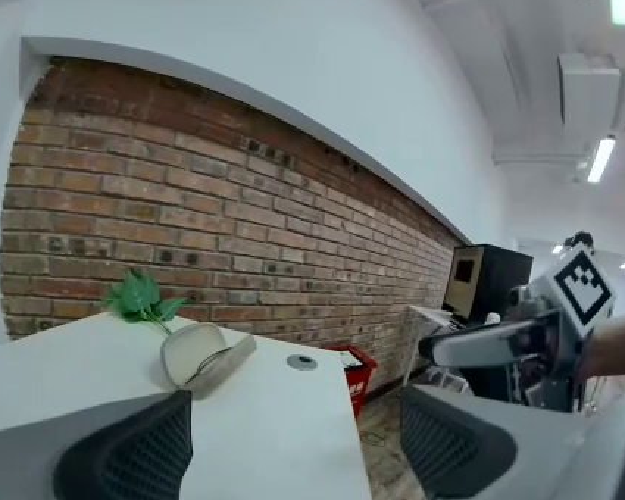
What's the z-distance of the case near [199, 353] from the camera, in m? -> 0.314 metres.
2 metres: is pixel [383, 156] farther than that from the camera? Yes or no? -> No.
At what distance from the camera does pixel [384, 193] appear, in m? -> 1.236 metres.
0.5 metres — is pixel [158, 378] closer than that to the camera? Yes or no? -> Yes.
Which is nearest the camera out of pixel [168, 399] and pixel [388, 459]? -> Pixel [168, 399].
Depth estimate for pixel [377, 303], please. Use m. -> 1.286 metres.
i need the depth for pixel [256, 383]
Use m. -> 0.322 metres.
